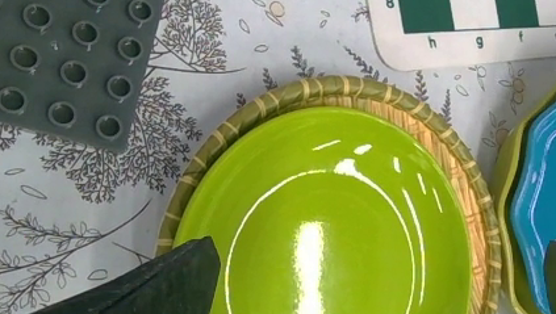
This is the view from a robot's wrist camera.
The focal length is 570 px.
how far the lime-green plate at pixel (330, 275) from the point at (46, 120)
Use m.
~0.130 m

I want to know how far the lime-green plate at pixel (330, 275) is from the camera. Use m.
~0.256 m

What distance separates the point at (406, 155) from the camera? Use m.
~0.265 m

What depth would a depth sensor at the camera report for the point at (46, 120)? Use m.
~0.223 m

